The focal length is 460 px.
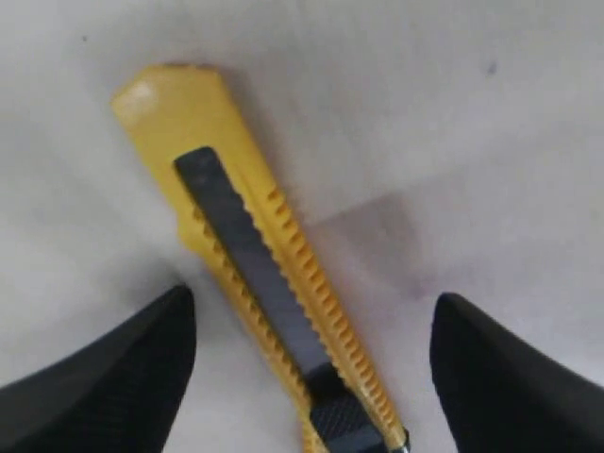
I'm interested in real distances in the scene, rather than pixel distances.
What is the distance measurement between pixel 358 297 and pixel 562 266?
0.06 m

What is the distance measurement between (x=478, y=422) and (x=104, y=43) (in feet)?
0.34

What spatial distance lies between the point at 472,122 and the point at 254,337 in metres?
0.07

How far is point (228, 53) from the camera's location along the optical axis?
93mm

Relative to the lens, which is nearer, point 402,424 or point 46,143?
point 46,143

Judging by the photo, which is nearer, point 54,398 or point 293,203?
point 54,398

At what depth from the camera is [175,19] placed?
0.09 meters

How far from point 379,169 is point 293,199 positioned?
2.2 centimetres

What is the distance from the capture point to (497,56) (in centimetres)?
9.9

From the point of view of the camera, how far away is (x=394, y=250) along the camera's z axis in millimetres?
120

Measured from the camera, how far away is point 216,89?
0.09 meters

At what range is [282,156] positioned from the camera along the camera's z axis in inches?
4.11

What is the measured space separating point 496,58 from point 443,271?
2.17 inches

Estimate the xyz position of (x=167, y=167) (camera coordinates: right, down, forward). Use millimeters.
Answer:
(-27, -8, 95)

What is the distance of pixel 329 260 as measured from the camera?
0.12 metres

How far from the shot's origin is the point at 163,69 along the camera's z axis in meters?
0.09

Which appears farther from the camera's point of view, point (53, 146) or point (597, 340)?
point (597, 340)

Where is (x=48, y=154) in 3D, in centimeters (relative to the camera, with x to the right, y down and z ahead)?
(-5.3, -1.1, 9.9)

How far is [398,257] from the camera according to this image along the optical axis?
12.1 cm

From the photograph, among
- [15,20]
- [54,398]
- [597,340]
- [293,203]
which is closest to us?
[54,398]

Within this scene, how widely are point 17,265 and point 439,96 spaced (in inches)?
4.13

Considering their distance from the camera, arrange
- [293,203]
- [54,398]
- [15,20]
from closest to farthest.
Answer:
[54,398], [15,20], [293,203]

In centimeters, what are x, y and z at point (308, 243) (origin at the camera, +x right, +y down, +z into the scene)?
(0.2, 0.9, 11.5)
